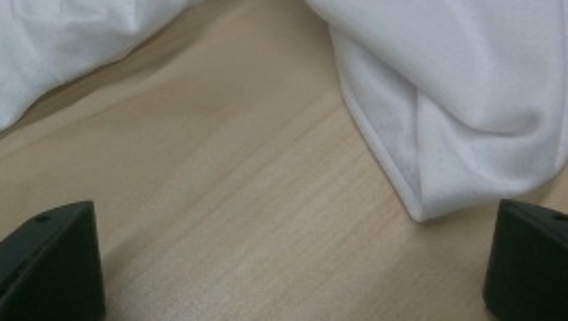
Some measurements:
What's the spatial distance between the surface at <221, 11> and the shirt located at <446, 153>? 8.5 centimeters
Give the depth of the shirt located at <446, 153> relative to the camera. 10.2 centimeters
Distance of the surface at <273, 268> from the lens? 10.5 centimeters
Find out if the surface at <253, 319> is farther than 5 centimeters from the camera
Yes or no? yes
